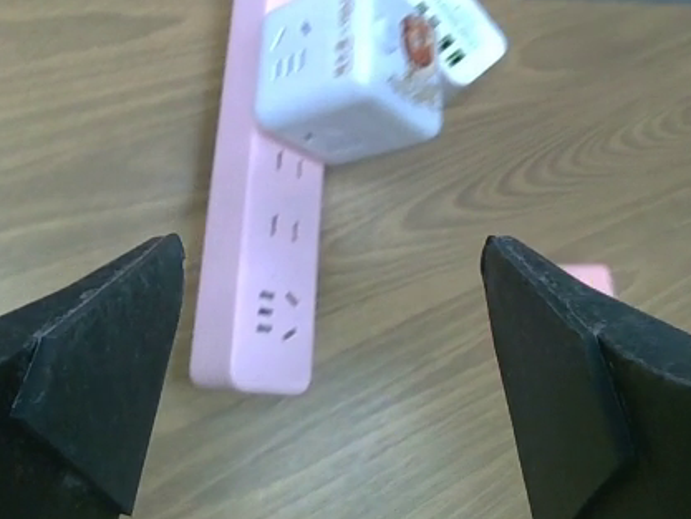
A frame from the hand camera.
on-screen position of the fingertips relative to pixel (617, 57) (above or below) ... below
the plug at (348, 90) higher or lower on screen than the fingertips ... higher
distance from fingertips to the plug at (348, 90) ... 0.10 m
